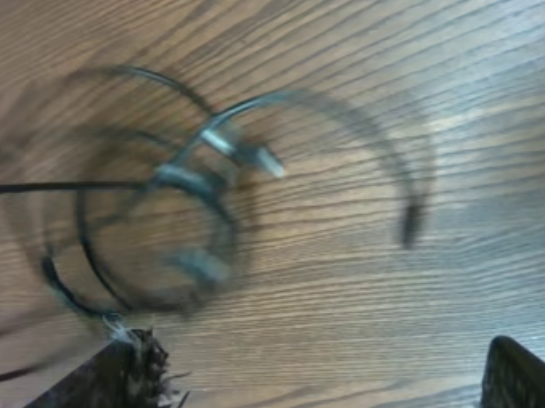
What distance is pixel column 5, row 367 from the camera at? Roughly is fine. Reply in plain English.
Around 56cm.

Compare pixel column 327, row 405 with pixel column 544, row 309: which one is closer to the camera? Reply in plain English.
That would be pixel column 544, row 309.

What depth does the camera see pixel column 121, row 183 at? Roughly is fine. Reply in plain English.
Depth: 43cm.

Report the depth value at pixel column 285, row 153. Roughly is fine. Reply in plain English.
Maybe 35cm.

How much distance lies between pixel column 544, row 309 and pixel column 327, row 405, point to point? Roughly is fine. Reply in plain English.
Roughly 17cm.

I need the actual distance from pixel column 34, row 333 to pixel column 5, row 367, not the on-screen one. Roughly is fine. Reply in plain English.
Roughly 7cm in a straight line.

For pixel column 204, row 333 and pixel column 34, row 333, which is farther from the camera? Reply in plain English.
Pixel column 34, row 333, it's more distant.

